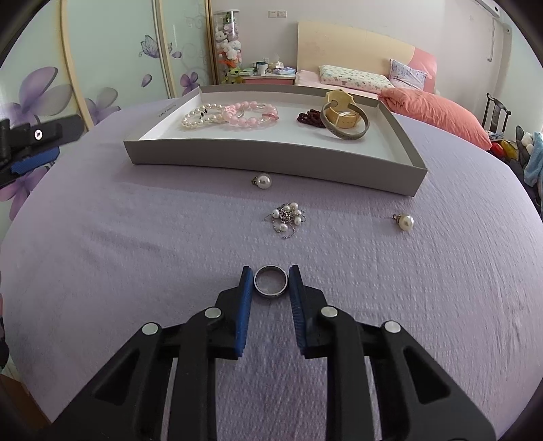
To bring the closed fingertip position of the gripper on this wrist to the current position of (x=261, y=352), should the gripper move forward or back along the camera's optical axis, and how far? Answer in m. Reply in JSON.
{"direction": "back", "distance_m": 0.031}

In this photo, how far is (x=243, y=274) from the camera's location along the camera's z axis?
0.354 feet

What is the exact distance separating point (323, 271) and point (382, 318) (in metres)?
0.051

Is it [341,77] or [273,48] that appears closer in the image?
[341,77]

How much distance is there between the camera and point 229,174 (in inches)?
7.57

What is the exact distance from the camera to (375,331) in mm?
68

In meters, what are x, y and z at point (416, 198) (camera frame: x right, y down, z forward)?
(0.147, -0.022, 0.173)

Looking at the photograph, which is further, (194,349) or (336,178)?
(336,178)

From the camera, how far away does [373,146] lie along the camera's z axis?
22.7 cm

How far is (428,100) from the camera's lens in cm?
75.7

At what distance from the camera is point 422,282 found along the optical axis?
119 millimetres

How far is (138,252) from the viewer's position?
138 millimetres

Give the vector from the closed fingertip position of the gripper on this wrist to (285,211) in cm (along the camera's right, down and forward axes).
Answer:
(1.0, -4.3, 2.7)

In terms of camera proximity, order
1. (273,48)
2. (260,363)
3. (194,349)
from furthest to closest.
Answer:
1. (273,48)
2. (260,363)
3. (194,349)

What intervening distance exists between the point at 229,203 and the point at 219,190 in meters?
0.019

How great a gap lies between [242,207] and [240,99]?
0.251 metres

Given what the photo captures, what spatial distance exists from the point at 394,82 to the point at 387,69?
202mm

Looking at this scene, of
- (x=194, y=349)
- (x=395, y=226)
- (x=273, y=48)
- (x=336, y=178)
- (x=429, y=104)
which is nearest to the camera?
(x=194, y=349)

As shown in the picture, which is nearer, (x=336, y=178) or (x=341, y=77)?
(x=336, y=178)

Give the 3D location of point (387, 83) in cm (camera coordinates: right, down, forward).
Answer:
(99.5, -116.2, 129.6)

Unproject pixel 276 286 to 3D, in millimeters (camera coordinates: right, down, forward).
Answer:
(3, 40, 123)

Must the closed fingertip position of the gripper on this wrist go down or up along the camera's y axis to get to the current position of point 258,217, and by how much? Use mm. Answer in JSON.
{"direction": "up", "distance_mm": 38}

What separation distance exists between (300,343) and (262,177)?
0.135 m

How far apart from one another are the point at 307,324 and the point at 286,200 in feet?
0.371

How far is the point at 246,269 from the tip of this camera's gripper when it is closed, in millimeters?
23

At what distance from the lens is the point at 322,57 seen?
4.909ft

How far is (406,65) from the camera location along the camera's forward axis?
1.293 meters
